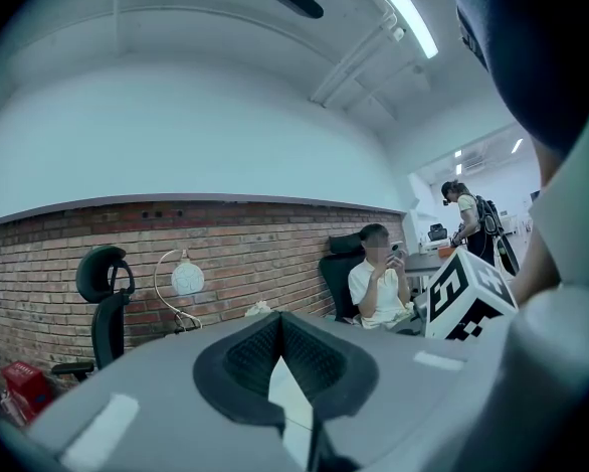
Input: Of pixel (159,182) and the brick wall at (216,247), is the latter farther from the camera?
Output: Yes.
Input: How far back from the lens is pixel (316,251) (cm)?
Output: 118.9 cm.
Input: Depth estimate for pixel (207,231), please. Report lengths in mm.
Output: 779 mm.
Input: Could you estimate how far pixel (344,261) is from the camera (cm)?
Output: 117.1 cm.
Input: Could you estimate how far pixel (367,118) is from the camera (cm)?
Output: 226.1 cm.
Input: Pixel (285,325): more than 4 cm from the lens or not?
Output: Yes.
